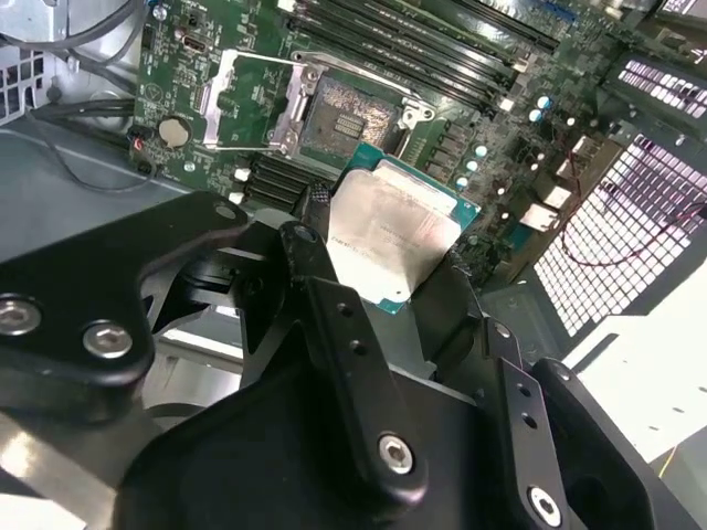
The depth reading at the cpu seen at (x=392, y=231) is 14 centimetres.
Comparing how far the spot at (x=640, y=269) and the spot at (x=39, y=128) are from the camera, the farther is the spot at (x=39, y=128).
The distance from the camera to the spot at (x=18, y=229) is 24 centimetres.
